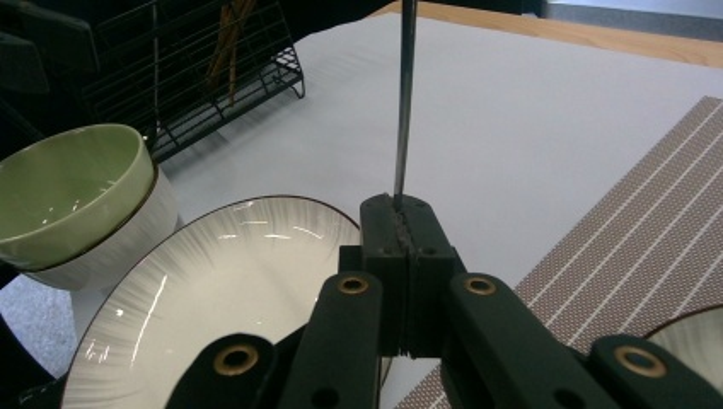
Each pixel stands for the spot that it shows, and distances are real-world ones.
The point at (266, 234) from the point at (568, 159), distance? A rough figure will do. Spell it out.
Twenty-three centimetres
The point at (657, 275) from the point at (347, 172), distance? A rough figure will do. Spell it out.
Twenty-two centimetres
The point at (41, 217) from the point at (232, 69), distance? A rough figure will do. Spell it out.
Twenty-two centimetres
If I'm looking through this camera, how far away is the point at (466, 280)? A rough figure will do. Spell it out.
Seven centimetres
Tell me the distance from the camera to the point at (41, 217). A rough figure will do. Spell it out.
Twenty-nine centimetres
